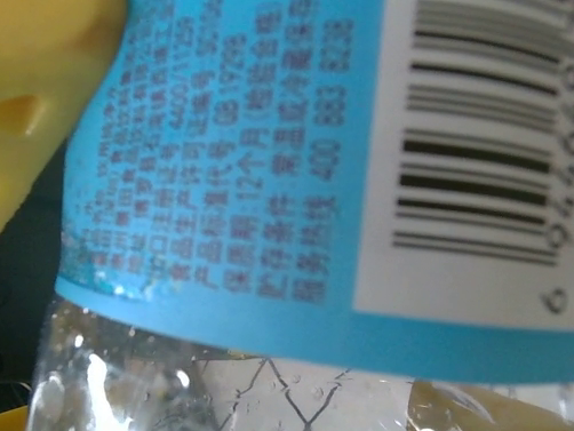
Find the distance between the spot at pixel column 24, row 316 and the camera. Answer: The camera's distance to the spot at pixel column 24, row 316 comes out to 103 millimeters.
is the camera less than 80 millimeters away from the spot at pixel column 424, row 220
(Y/N) Answer: Y.
What's the z-distance of the spot at pixel column 446, row 77 from the camera? Answer: The picture puts the spot at pixel column 446, row 77 at a depth of 39 millimeters.
Need to know the nearer one: the spot at pixel column 45, row 223 or the spot at pixel column 381, row 269. Answer: Comparing the spot at pixel column 45, row 223 with the spot at pixel column 381, row 269, the nearer to the camera is the spot at pixel column 381, row 269.
